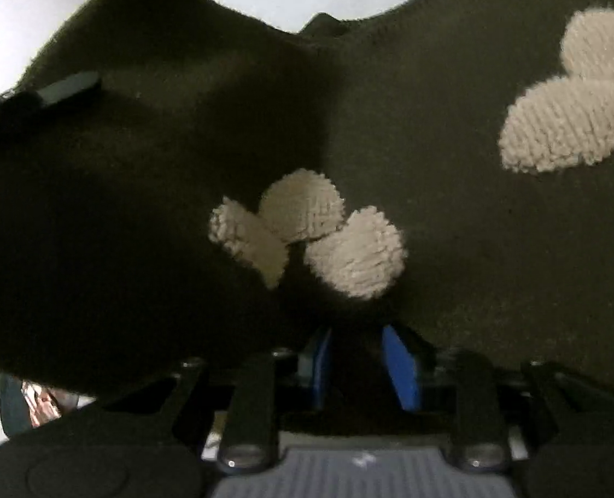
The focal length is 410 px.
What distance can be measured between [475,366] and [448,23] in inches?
6.55

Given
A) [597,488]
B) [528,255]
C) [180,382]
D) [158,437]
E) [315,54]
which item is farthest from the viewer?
[315,54]

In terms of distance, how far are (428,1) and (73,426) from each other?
221 millimetres

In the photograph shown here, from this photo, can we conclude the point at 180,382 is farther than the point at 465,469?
Yes

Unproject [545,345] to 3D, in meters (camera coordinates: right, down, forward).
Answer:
(0.075, 0.032, 0.112)

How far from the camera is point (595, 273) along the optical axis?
107 mm

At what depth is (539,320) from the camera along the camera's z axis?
0.382 ft

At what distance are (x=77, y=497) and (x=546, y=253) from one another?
0.471 feet

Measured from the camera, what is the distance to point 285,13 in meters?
0.425

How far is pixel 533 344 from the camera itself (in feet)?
0.374

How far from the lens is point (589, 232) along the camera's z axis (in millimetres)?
110

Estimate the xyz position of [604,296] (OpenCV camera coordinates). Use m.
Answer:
(0.094, 0.016, 0.103)

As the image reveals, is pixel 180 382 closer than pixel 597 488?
No

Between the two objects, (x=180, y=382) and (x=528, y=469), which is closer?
(x=528, y=469)

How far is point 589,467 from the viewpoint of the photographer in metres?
0.045

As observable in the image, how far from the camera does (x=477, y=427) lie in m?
0.062

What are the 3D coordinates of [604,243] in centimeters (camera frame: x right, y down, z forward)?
(9.6, -0.1, 10.6)

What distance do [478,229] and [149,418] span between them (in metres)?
0.123

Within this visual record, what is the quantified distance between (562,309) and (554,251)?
0.067ft

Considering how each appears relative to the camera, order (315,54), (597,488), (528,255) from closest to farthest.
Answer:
(597,488), (528,255), (315,54)

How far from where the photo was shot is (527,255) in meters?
0.126

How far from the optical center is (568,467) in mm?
46
